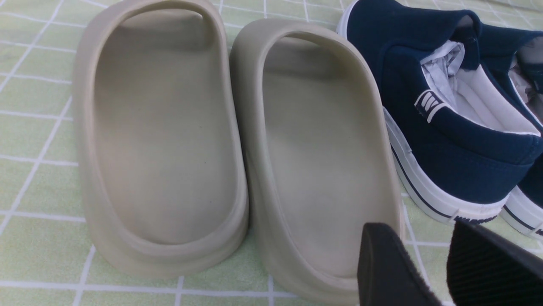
Input: depth of the point at column 255, row 72
Measure in centimeters.
Output: 25.8
Input: What distance is there between the tan slides at column 314, row 161 and the navy shoes at column 450, row 128? Measure in centimeters.
Output: 10.2
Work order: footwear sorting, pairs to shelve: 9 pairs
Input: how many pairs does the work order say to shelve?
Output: The work order says to shelve 9 pairs.
Input: How far from the camera would you say the navy shoes at column 450, row 128 is? Measure in centimeters.
Output: 28.2
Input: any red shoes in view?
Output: No, none.
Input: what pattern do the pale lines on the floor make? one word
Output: Grid
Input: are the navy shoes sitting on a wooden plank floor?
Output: No, they're on a light green tiled surface.
Input: Need depth of the tan slides at column 314, row 161 from the camera. Measure in centimeters.
Output: 29.5
